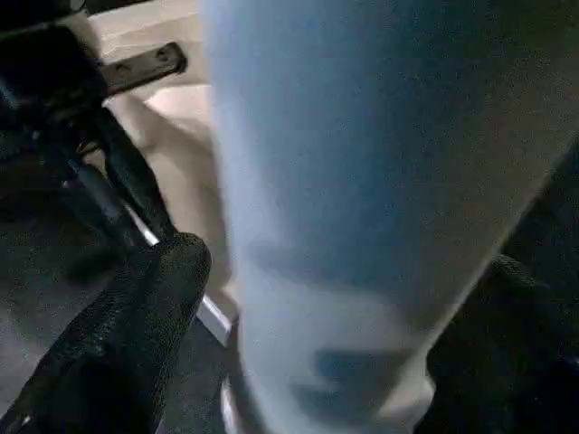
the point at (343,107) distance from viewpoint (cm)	4.2
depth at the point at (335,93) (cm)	4.1
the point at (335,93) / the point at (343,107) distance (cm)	0.2
